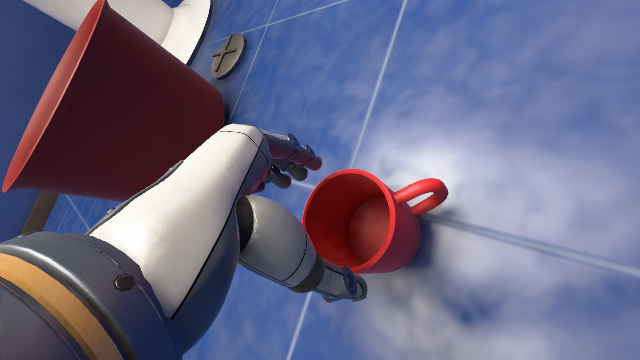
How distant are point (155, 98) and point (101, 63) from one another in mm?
73

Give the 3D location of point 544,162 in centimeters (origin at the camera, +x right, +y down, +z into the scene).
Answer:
(18.8, -1.5, 21.1)

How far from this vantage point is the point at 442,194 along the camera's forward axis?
204mm

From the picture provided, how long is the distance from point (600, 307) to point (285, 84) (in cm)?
45.5

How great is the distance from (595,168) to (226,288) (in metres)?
0.27

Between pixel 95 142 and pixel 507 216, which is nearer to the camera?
pixel 507 216

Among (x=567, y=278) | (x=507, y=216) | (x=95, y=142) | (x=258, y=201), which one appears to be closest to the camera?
(x=258, y=201)

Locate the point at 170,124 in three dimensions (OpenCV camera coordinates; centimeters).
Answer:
(-24.7, -9.2, 41.8)

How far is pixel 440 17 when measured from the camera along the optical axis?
12.22 inches

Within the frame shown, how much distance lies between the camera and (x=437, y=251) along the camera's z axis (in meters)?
0.24

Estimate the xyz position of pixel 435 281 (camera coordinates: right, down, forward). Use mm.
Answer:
(105, 93, 231)

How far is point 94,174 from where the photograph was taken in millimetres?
382

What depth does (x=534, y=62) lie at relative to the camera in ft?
0.78

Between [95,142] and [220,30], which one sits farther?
[220,30]

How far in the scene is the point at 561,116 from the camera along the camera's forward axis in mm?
214

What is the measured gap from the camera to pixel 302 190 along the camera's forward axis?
1.162 ft

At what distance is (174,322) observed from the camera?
0.211ft

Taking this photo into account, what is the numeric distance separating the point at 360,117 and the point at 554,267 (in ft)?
0.79

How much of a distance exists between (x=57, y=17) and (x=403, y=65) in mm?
907

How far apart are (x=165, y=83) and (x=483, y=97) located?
0.45 m

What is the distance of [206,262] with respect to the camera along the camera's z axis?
0.07 metres

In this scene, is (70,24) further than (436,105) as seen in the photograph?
Yes

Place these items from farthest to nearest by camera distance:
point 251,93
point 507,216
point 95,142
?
point 251,93, point 95,142, point 507,216
